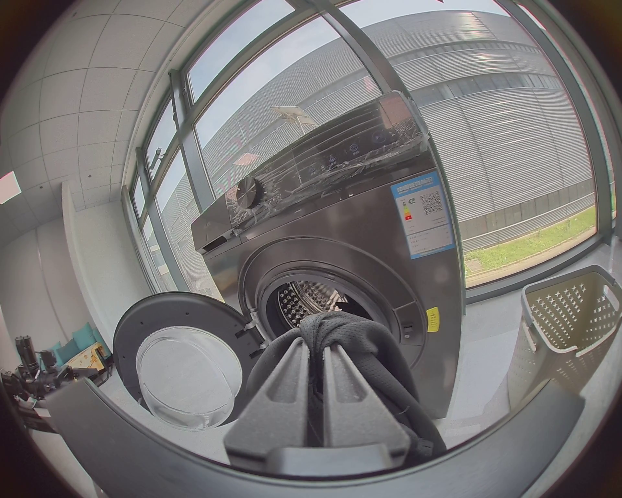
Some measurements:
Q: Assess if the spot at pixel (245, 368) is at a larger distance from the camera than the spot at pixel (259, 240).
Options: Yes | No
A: Yes
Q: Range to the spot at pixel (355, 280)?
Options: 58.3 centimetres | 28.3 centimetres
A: 28.3 centimetres
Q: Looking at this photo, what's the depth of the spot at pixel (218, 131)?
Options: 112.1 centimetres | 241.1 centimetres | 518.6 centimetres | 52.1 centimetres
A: 112.1 centimetres
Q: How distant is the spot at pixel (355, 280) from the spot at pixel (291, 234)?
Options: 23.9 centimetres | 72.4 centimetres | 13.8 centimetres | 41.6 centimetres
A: 13.8 centimetres
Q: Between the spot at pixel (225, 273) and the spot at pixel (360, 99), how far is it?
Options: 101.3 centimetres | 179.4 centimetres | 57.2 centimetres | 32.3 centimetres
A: 101.3 centimetres
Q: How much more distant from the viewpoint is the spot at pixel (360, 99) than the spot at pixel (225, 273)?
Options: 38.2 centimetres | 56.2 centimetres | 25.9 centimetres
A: 25.9 centimetres
